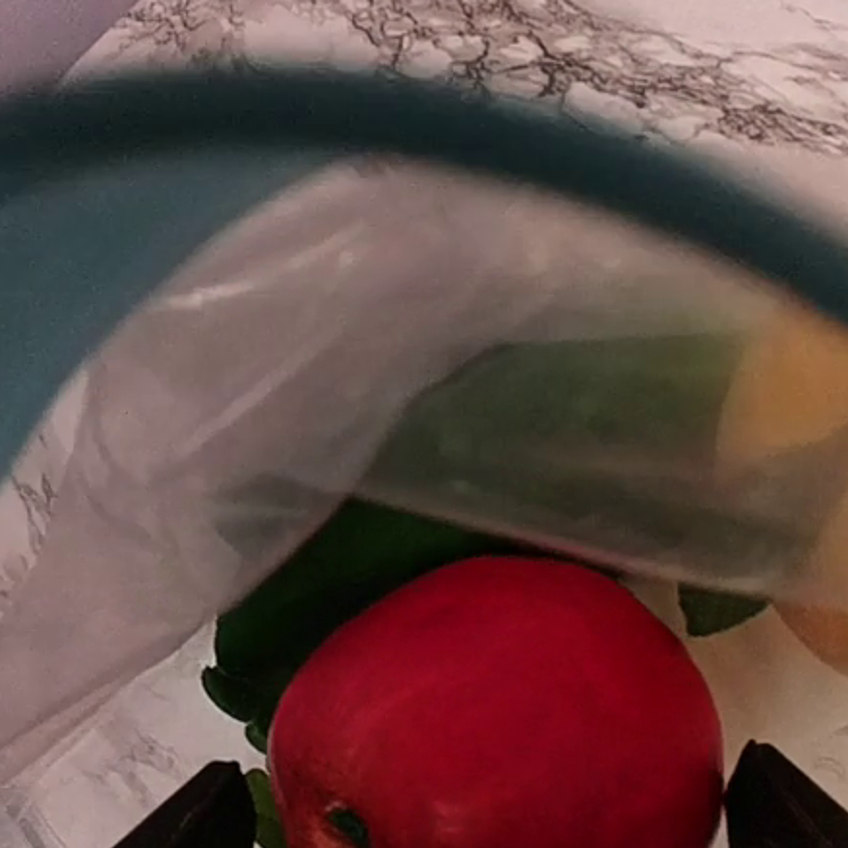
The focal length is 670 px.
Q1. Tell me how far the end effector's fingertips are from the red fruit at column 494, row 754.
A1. 2.1 centimetres.

